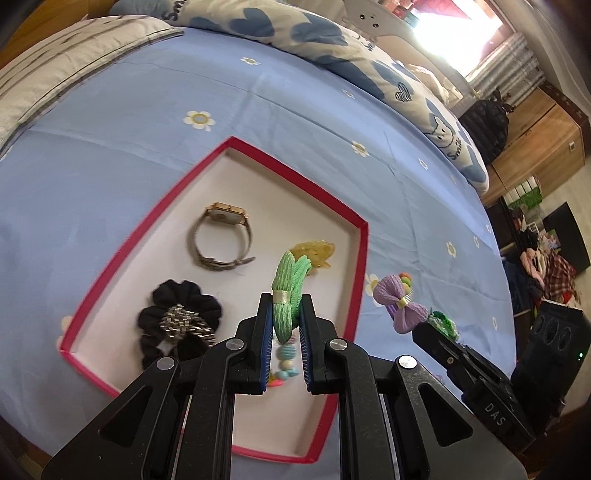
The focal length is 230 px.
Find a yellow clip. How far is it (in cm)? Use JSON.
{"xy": [314, 251], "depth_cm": 22.2}
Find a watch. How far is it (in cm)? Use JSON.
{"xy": [222, 240], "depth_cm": 21.5}
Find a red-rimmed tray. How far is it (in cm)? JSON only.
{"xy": [360, 259], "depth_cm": 26.4}
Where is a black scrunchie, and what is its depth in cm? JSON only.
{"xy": [181, 325], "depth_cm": 14.5}
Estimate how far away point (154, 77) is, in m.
0.276
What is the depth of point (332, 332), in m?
0.090
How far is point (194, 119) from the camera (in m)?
0.272
